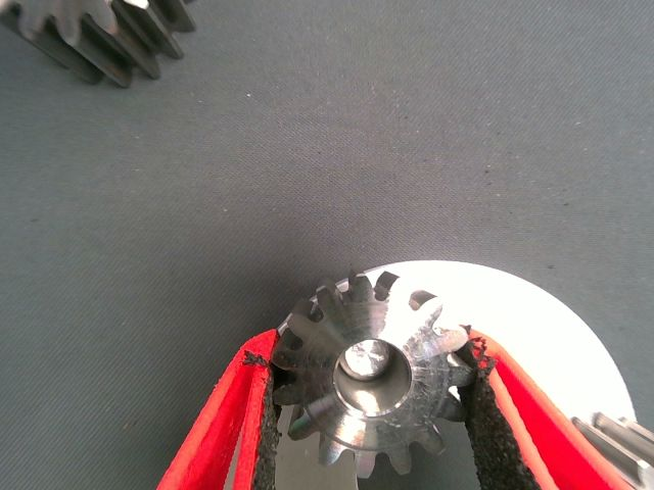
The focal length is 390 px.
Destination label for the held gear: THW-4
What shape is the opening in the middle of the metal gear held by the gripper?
Round
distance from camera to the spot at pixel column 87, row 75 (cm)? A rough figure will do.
~12 cm
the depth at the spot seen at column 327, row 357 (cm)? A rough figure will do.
~8 cm
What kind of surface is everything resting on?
Dark grey woven fabric
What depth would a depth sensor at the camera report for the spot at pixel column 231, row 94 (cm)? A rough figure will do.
~12 cm
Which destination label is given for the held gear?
The destination label for the held gear is THW-4.
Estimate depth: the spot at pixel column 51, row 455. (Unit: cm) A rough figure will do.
~12 cm
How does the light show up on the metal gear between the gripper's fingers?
It makes bright, shiny reflections on the gear's metal surface.
